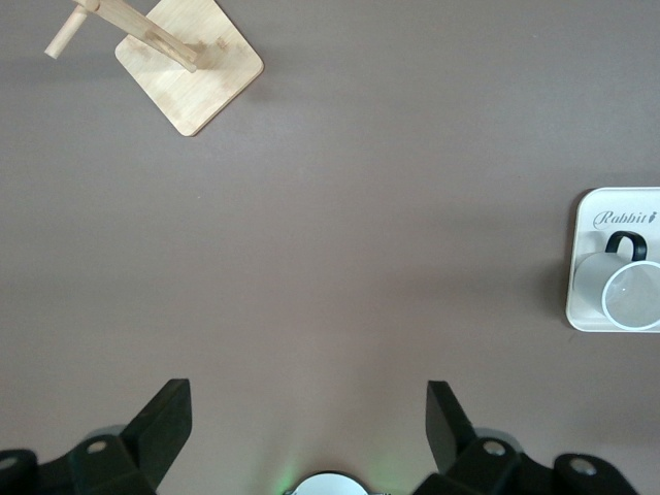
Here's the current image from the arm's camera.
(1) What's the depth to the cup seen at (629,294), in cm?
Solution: Roughly 59.6 cm
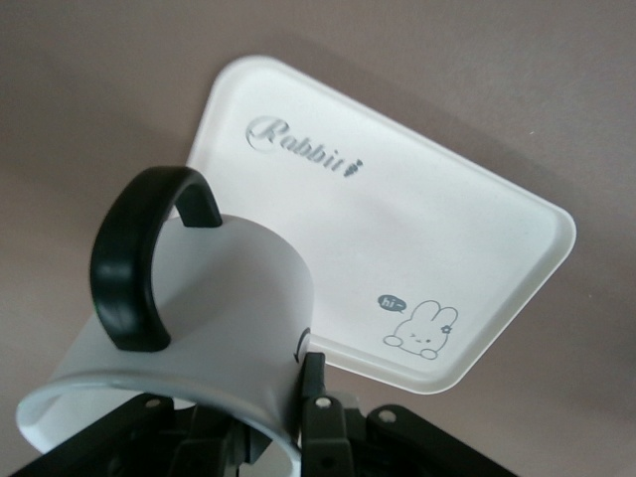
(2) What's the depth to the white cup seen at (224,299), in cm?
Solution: Roughly 12.8 cm
